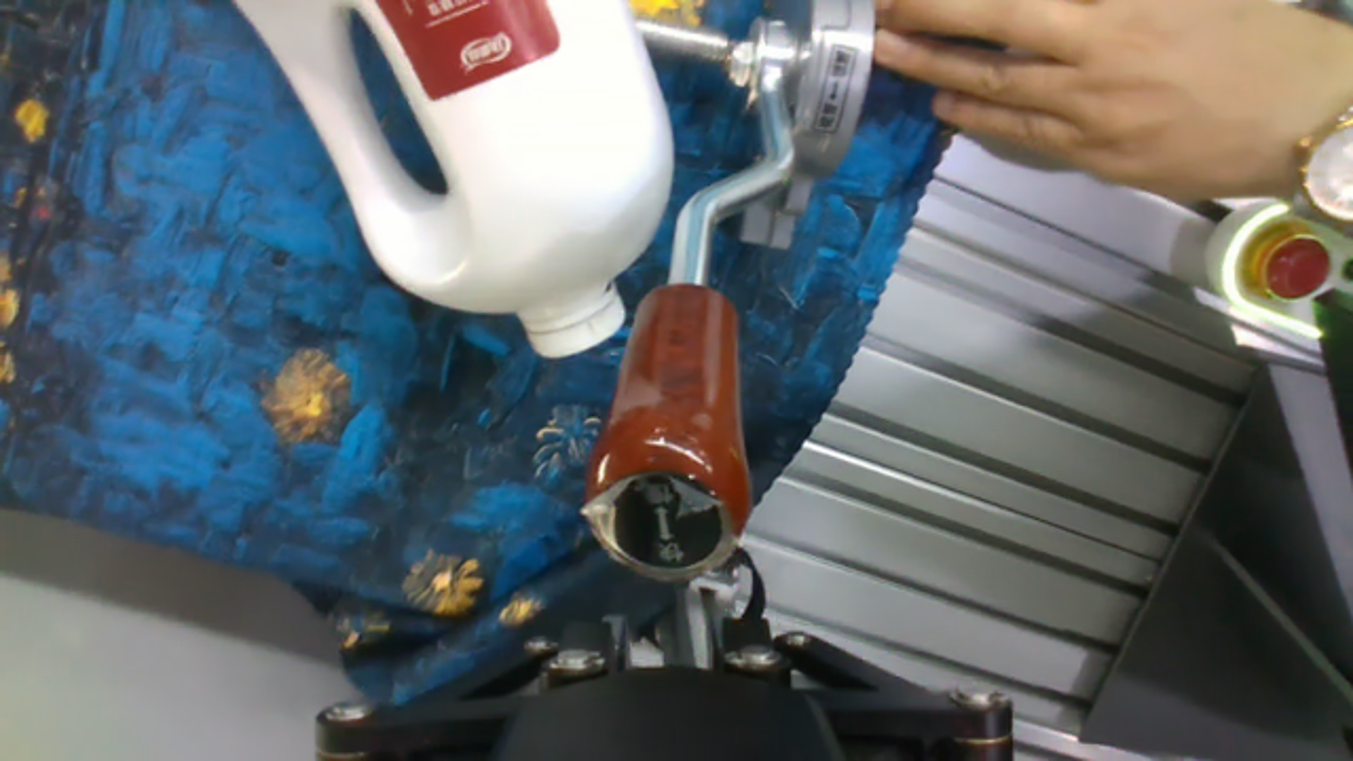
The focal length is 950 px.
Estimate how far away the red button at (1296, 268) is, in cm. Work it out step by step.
Physical size: about 2.5 cm
Edge pixels: (1285, 244), (1309, 294)
Size in the image = sqrt((1309 - 1285)^2 + (294 - 244)^2) = 55 px
Distance = focal length * physical size / size in the image = 950 * 2.5 / 55 = 43.2 cm
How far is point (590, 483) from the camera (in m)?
0.232
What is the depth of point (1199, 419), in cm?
50.5
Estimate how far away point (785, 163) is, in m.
0.322
